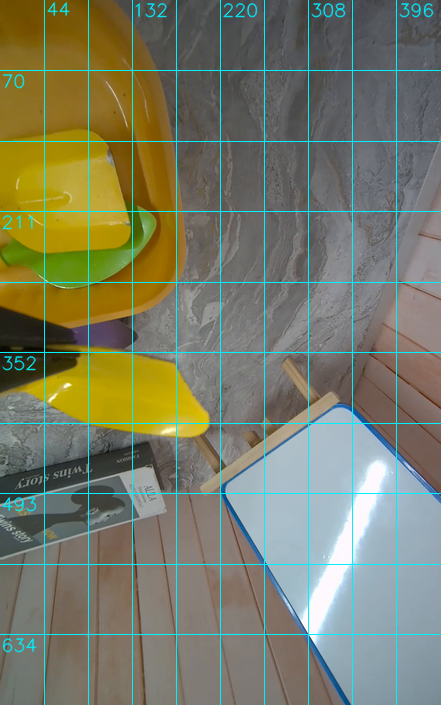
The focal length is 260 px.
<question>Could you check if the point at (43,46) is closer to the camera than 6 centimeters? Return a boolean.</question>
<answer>False</answer>
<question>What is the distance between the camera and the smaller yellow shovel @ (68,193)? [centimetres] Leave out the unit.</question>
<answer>17</answer>
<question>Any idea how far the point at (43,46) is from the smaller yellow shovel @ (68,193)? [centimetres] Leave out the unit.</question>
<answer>7</answer>
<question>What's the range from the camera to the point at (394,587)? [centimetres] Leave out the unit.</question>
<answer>27</answer>
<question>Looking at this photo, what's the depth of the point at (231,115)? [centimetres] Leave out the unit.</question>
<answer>19</answer>
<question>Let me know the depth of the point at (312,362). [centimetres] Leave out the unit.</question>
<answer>39</answer>
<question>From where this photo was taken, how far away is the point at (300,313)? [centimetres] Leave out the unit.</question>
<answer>32</answer>
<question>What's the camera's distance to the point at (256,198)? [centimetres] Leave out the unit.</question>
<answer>23</answer>
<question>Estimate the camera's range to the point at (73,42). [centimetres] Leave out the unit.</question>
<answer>14</answer>
